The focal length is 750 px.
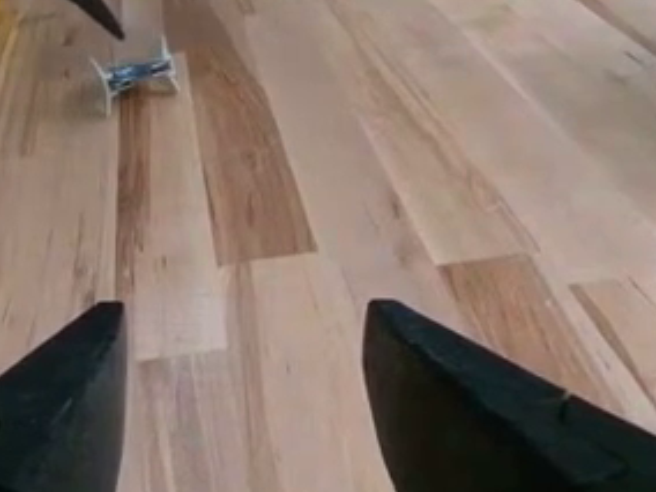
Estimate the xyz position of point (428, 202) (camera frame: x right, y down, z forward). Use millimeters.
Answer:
(43, -20, 356)

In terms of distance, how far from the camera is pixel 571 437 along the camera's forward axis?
7.2cm

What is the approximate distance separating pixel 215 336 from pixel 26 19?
397 millimetres

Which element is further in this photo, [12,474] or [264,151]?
[264,151]

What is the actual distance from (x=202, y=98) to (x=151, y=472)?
0.858ft

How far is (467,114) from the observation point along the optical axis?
1.374 feet

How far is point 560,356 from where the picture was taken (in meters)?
0.283

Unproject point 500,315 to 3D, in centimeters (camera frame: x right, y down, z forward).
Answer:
(6.2, 2.5, 29.8)

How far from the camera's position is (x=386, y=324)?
0.102 meters

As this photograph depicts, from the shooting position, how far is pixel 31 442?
0.063 m

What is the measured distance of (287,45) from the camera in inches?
19.69

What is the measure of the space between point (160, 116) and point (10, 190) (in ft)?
0.331

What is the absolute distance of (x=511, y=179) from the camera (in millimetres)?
370

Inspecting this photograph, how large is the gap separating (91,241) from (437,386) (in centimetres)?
27.6

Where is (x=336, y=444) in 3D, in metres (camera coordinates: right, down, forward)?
(0.001, 0.064, 0.251)

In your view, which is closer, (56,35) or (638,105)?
(638,105)

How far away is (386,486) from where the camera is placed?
0.239 meters

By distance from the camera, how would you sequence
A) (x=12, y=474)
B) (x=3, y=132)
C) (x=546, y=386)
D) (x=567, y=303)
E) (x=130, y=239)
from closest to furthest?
(x=12, y=474)
(x=546, y=386)
(x=567, y=303)
(x=130, y=239)
(x=3, y=132)

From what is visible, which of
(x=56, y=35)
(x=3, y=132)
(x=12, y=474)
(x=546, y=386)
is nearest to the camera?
(x=12, y=474)

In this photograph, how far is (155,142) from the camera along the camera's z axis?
0.402m

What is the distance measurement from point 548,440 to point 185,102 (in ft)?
1.297

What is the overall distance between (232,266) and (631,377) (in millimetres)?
151
